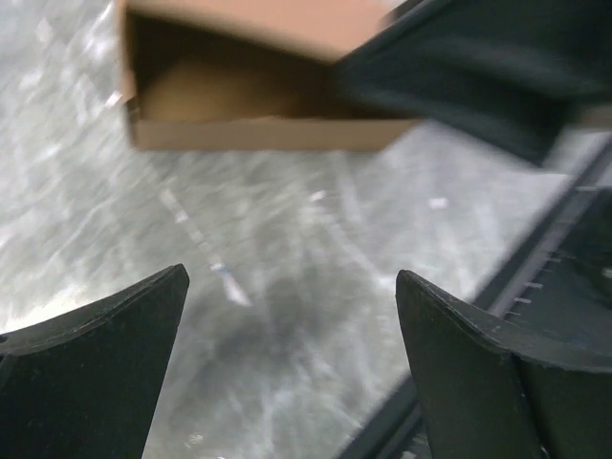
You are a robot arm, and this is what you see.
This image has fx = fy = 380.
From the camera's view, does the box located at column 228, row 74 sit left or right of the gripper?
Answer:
left
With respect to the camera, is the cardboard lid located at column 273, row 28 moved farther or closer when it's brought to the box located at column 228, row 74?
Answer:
farther
